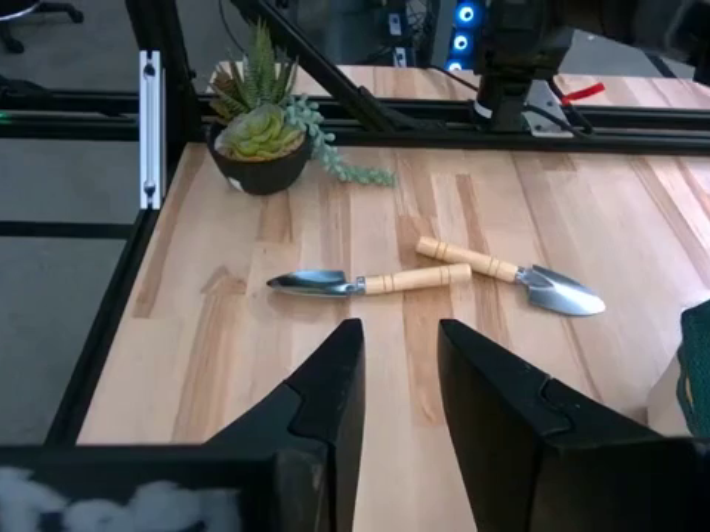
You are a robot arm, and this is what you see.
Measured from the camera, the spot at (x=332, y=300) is 16 inches away.
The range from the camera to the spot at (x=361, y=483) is 12 inches.
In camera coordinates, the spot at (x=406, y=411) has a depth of 14 inches.
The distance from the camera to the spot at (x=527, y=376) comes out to 3 inches.
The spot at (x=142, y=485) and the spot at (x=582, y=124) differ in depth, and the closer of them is the spot at (x=142, y=485).
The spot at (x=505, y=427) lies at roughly 3 inches from the camera.
